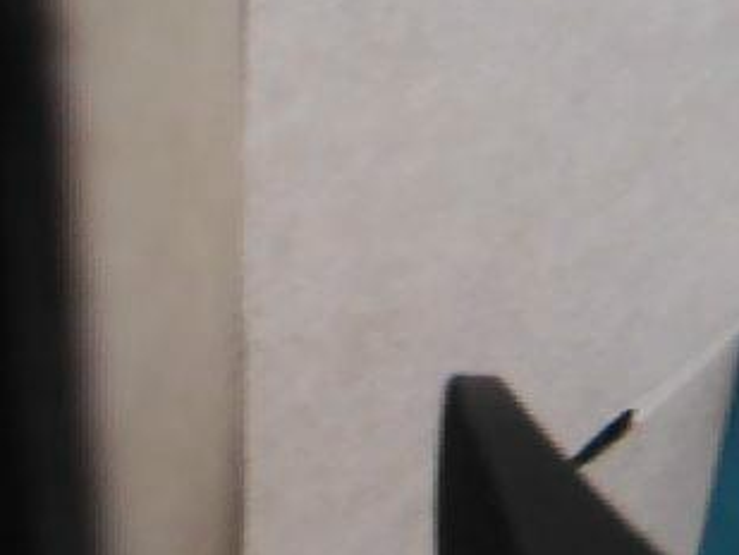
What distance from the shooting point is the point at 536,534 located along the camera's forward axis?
8.9cm

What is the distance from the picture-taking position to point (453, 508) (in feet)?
0.358

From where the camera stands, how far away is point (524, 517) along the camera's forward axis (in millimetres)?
91

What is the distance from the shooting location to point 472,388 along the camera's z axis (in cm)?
11.6
